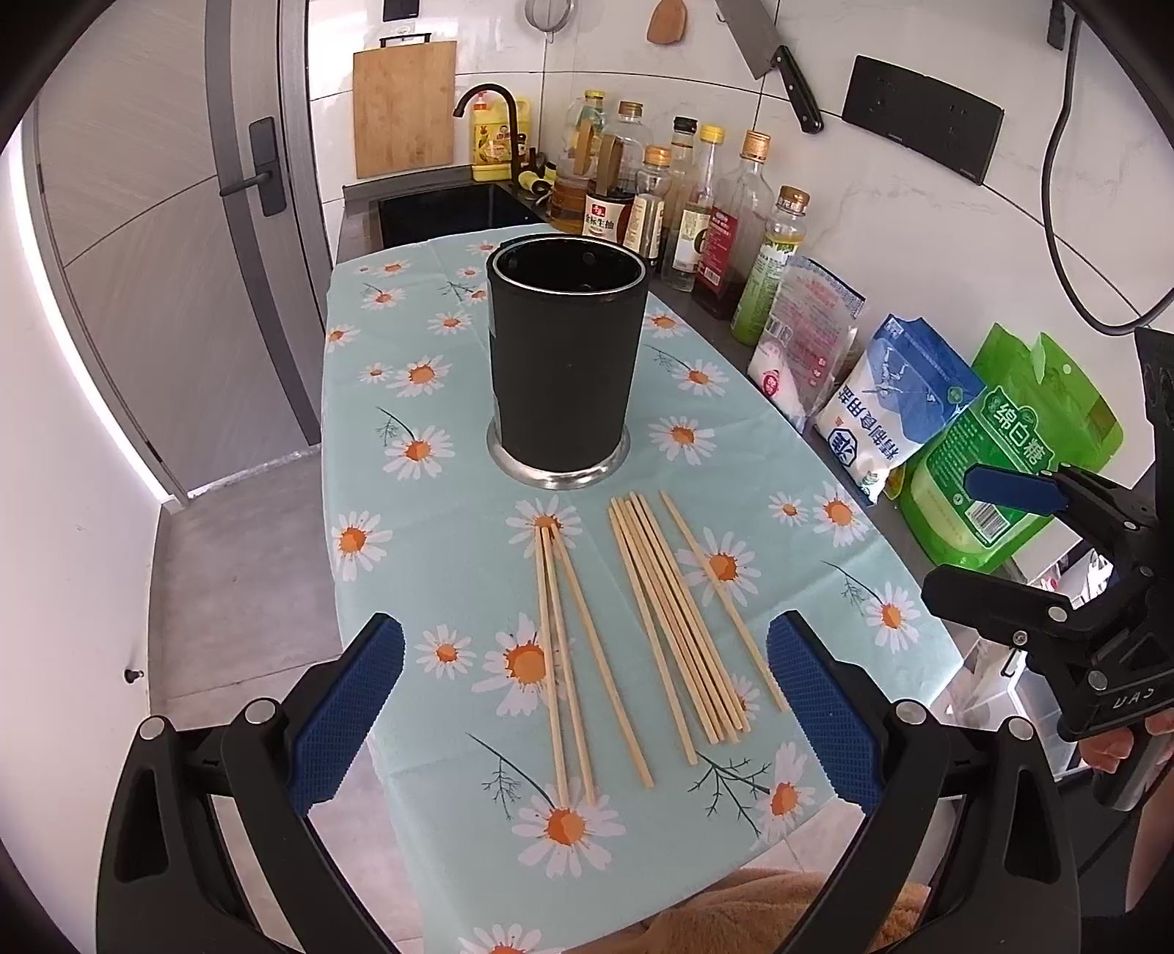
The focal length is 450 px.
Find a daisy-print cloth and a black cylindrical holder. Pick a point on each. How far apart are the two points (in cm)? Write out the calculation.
Daisy-print cloth: pixel (430, 534), depth ~ 31.5 cm
Black cylindrical holder: pixel (564, 296), depth ~ 23.4 cm
Gap across the image ~ 17.3 cm
Depth gap = 31.5 - 23.4 = 8.1 cm
Total distance = sqrt(gap across the image**2 + depth gap**2) = sqrt(17.3**2 + 8.1**2) = 19.1 cm
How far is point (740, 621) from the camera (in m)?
0.29
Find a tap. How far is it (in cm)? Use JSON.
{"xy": [515, 160], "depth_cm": 86.8}
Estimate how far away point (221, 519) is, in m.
1.24
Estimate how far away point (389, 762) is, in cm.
21.4
